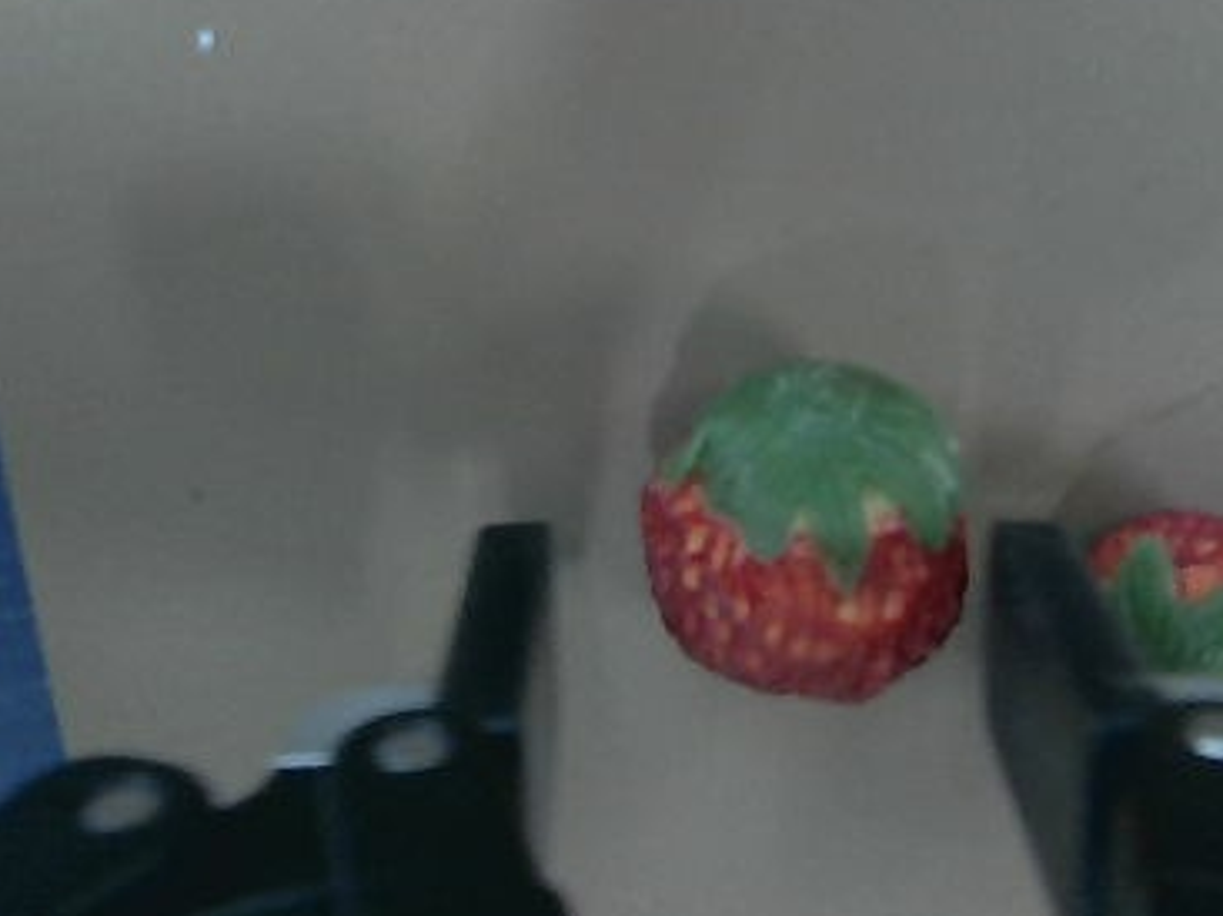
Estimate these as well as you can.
How do I get the strawberry @ <806, 529> to the location of the green leafy cap @ <820, 446>? Answer in camera directions: left/right, up/down, forward/back. Answer in cm.
=> Right 0.1cm, up 0.7cm, forward 0.3cm
Is the width of the strawberry @ <806, 529> shorter than 4cm?
Options: No | Yes
=> Yes
